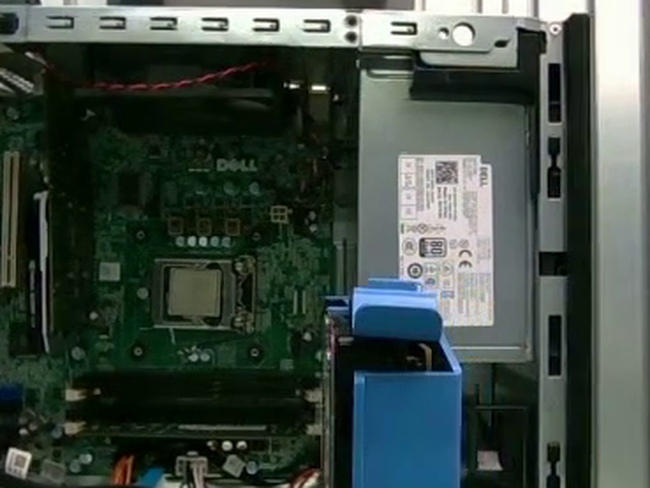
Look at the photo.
From where this photo was taken, how far away is the surface at [122, 228]?
=> 17.8 in
Checking: how far is the surface at [206, 289] from my camera right now?
=> 17.6 in
distance camera the surface at [497, 349]
=> 12.2 in
What's nearer the camera in this picture, the surface at [344, 453] or the surface at [566, 81]?
=> the surface at [344, 453]
Identify the one closer to the camera: the surface at [92, 242] or the surface at [377, 69].
=> the surface at [377, 69]
How long would a straight line from the surface at [122, 228] to the surface at [344, 453] be?
=> 13.8 in
